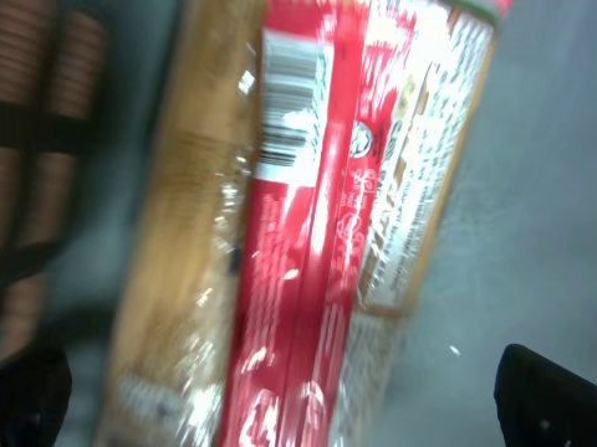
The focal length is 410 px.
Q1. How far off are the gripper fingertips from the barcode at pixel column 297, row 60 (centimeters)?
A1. 7.1 centimeters

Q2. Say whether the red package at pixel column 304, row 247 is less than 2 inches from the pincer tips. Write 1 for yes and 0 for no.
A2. 1

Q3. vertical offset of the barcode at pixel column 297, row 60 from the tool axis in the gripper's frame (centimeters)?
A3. up 6.6 centimeters

